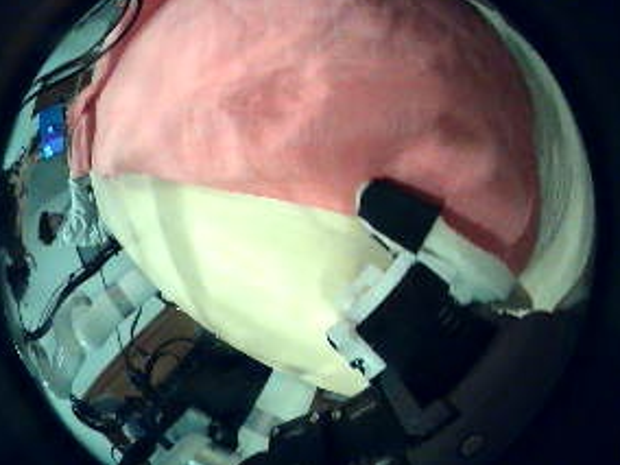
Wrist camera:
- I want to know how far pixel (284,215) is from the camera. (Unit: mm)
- 86 mm
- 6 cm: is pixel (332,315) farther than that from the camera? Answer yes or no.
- yes
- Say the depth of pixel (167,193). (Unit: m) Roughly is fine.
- 0.11 m
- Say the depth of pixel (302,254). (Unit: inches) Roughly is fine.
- 4 in
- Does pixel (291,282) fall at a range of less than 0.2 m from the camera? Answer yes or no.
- yes
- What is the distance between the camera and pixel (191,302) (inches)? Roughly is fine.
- 8 in
